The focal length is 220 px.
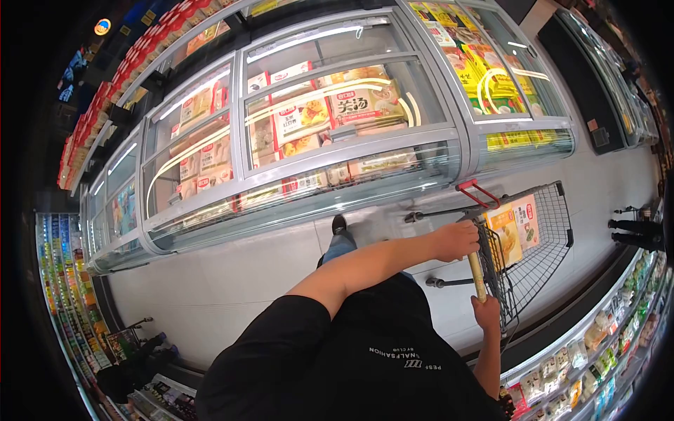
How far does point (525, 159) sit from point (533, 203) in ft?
0.813

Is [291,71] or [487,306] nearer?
[487,306]

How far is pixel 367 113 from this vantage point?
0.821m

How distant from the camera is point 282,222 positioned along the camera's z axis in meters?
1.052

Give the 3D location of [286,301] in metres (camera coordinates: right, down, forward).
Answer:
(-0.094, 0.117, 0.276)

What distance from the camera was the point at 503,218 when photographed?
0.833 m

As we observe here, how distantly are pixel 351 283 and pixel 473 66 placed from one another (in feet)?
3.692

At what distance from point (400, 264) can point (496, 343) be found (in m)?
0.356

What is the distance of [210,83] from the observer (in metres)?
0.722

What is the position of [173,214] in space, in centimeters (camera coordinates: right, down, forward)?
(-75.9, -1.6, 67.6)

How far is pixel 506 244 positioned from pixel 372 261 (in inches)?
33.63

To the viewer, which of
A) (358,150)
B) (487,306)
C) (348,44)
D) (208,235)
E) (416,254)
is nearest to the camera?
(416,254)

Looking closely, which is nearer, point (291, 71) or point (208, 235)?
point (291, 71)

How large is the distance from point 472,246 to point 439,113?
44.1 cm

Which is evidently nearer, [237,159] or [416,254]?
[416,254]

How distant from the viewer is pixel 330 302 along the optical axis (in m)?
0.286

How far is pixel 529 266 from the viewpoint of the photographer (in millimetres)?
840

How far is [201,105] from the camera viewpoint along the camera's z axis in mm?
714

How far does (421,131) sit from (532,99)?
0.826 metres

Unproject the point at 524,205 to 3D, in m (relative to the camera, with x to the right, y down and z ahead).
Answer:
(0.910, -0.065, 0.876)

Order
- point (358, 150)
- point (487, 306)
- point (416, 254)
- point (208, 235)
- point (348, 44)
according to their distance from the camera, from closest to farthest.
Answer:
point (416, 254), point (487, 306), point (358, 150), point (348, 44), point (208, 235)

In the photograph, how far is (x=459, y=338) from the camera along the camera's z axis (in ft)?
4.625

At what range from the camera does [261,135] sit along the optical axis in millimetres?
891
